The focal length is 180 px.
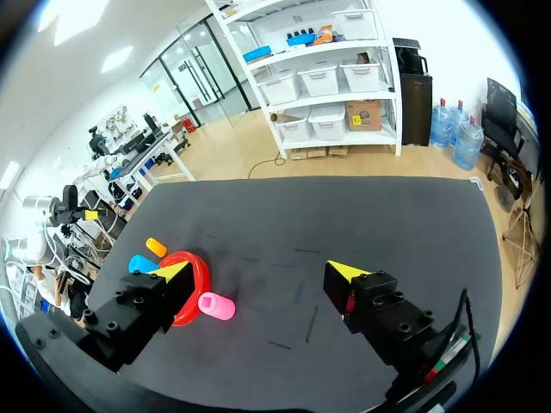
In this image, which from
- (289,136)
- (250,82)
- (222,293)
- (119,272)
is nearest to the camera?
(222,293)

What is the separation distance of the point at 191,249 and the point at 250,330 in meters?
0.245

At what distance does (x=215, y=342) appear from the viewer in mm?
229

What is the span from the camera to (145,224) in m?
0.593

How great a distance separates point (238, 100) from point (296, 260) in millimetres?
3865

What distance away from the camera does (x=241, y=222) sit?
0.398 metres

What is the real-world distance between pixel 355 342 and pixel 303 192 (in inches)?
12.03

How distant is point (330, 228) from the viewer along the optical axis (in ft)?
0.996

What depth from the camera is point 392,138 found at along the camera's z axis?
1.169 metres

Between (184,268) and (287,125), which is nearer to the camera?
(184,268)

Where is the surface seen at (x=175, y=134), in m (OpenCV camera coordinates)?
(-1.965, -1.457, 3.455)

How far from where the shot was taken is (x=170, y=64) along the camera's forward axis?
3037 millimetres

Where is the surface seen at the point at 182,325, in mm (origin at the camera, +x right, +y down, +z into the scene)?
(-162, 243, 266)

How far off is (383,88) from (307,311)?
56.99 inches

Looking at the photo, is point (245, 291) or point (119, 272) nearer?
point (245, 291)

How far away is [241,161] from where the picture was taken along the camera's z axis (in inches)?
84.89

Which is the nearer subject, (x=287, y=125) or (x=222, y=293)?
(x=222, y=293)

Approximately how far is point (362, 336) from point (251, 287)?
196 mm

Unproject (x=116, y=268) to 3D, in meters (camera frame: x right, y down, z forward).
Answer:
(-0.566, 0.256, 0.487)

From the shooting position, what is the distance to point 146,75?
3.248 meters

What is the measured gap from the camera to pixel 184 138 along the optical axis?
140.23 inches

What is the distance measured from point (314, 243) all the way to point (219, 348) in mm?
246

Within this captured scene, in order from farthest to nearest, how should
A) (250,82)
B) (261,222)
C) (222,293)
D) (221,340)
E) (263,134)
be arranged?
(263,134) > (250,82) > (261,222) > (222,293) > (221,340)
